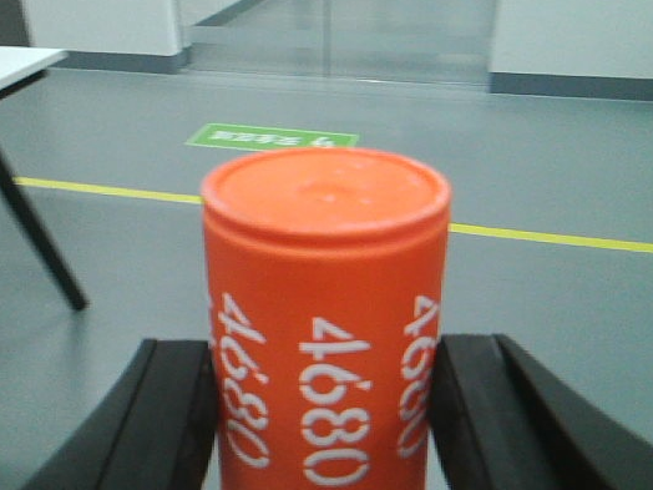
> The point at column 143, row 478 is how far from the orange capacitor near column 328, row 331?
Approx. 0.03 m
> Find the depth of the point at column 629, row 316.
Approx. 1.66 m
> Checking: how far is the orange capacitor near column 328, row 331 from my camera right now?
Approx. 0.10 m
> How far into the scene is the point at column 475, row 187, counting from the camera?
Approx. 2.33 m
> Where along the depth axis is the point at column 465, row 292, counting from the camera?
Approx. 1.76 m
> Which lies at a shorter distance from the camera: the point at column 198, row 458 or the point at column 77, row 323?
The point at column 198, row 458
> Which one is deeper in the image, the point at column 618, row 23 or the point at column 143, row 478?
The point at column 618, row 23
